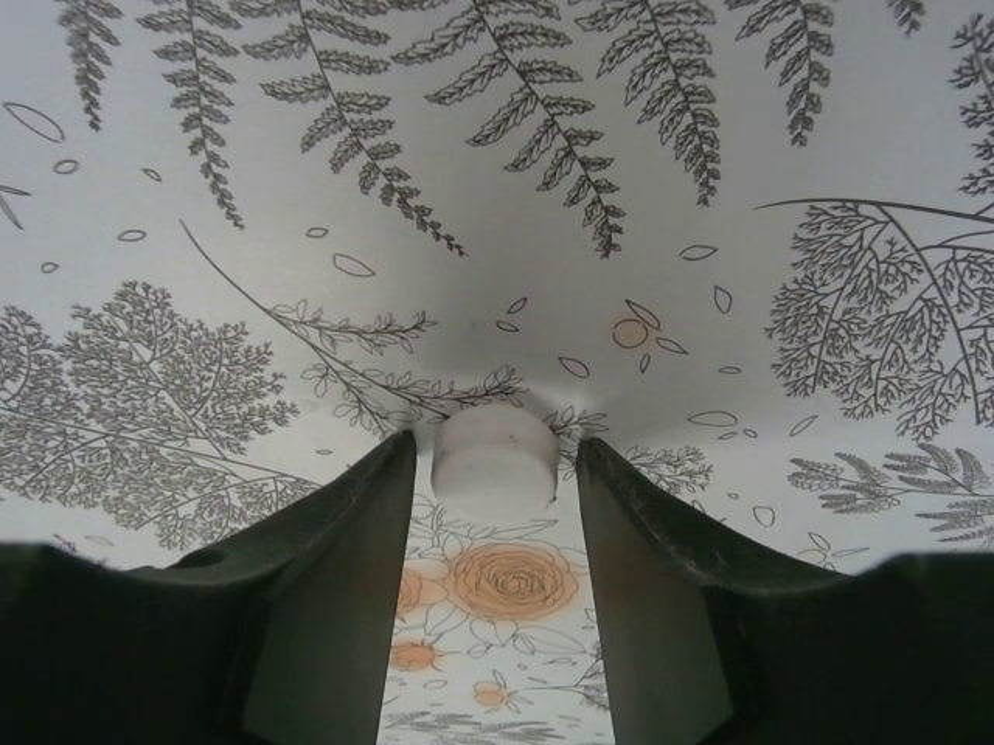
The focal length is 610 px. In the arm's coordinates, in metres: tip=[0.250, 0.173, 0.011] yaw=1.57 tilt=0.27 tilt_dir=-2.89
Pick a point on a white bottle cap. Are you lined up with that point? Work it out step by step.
White bottle cap: pixel (494, 457)
Where the gripper would land: (492, 448)
Error right in the image ≈ 0.001 m
Error up in the image ≈ 0.006 m
Image right, in the arm's axes = (cos(yaw), sin(yaw)) = (cos(1.57), sin(1.57)) = (0.001, 1.000)
Image up, in the arm's axes = (-sin(yaw), cos(yaw)) = (-1.000, 0.001)
Move = error right × image right + error up × image up = 0.001 × (0.001, 1.000) + 0.006 × (-1.000, 0.001) = (-0.006, 0.001) m
Goal = tip + move = (0.250, 0.173) + (-0.006, 0.001) = (0.244, 0.174) m
Length of the move = √((-0.006)² + 0.001²) = 0.006 m
Lined up (within 0.02 m)? 0.006 < 0.02, so yes
